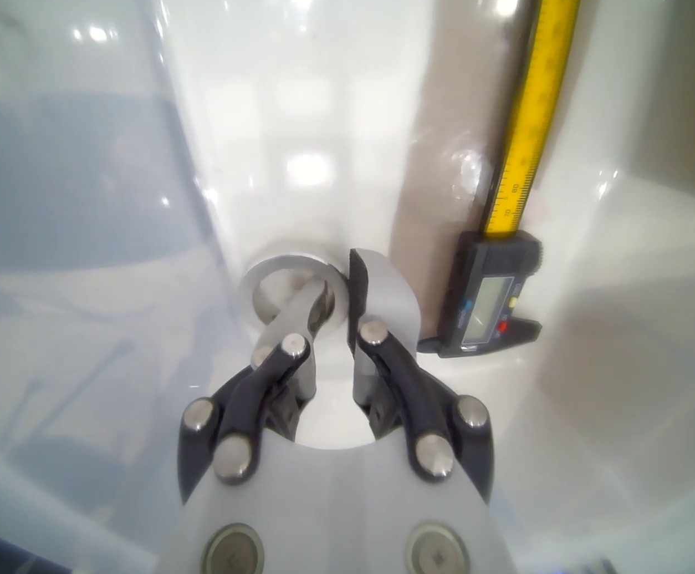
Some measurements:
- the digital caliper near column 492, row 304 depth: 123 mm.
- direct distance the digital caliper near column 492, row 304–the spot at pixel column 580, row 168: 68 mm.
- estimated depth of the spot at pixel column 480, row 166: 102 mm.
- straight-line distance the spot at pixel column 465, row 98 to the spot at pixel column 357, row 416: 198 mm.
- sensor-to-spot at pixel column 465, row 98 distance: 89 mm.
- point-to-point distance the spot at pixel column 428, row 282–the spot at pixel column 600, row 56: 106 mm.
